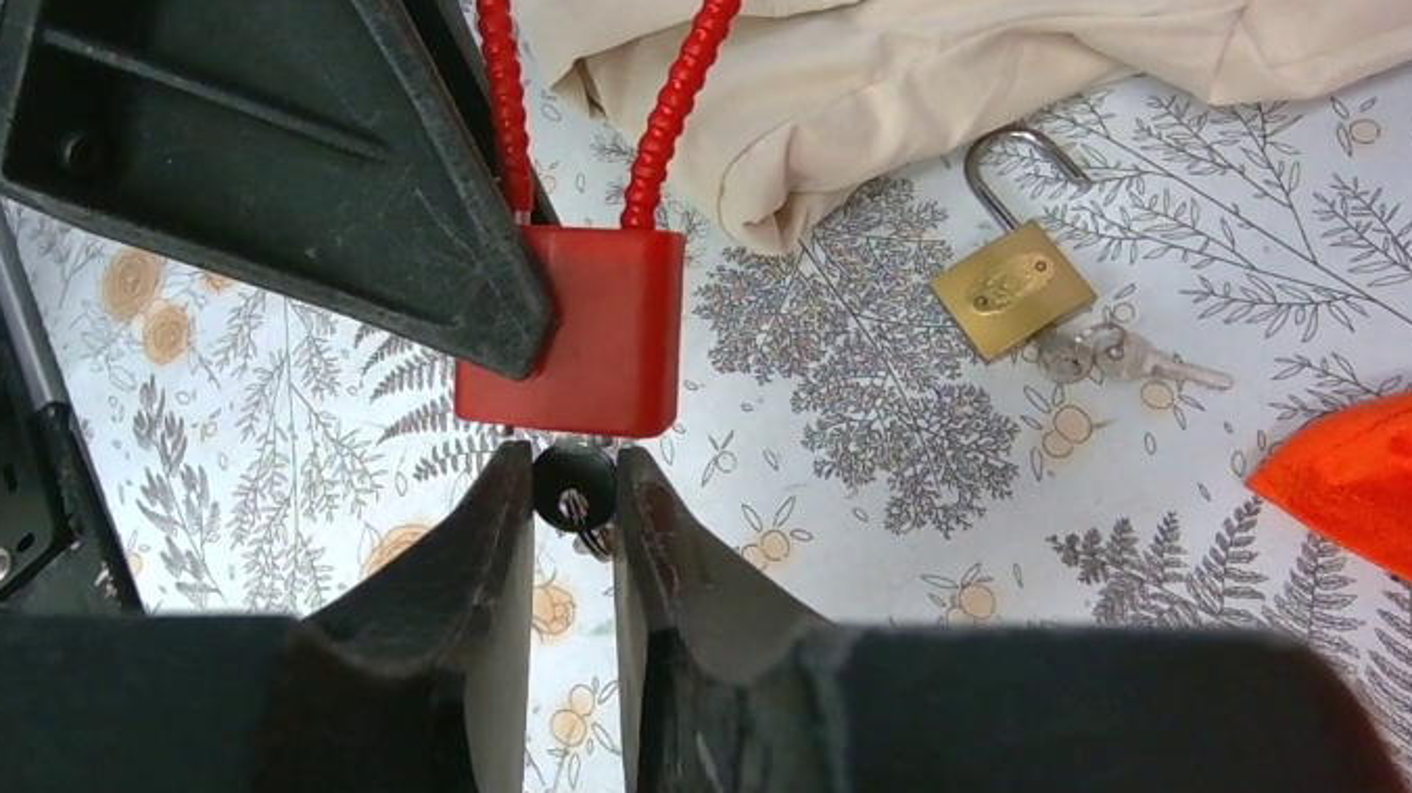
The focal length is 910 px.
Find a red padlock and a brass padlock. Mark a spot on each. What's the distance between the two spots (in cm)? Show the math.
Red padlock: at (600, 389), depth ≈ 13.3 cm
Brass padlock: at (1012, 289), depth ≈ 27.2 cm
Offset in the image plane ≈ 13.0 cm
Depth offset = 27.2 − 13.3 = 13.9 cm
Straight-line distance = √(offset in the image plane² + depth offset²) = √(13.0² + 13.9²) = 19.0 cm
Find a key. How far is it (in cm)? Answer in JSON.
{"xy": [1128, 357], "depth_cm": 26.5}
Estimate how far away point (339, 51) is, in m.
0.128
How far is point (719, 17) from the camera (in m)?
0.118
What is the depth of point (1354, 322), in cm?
24.8
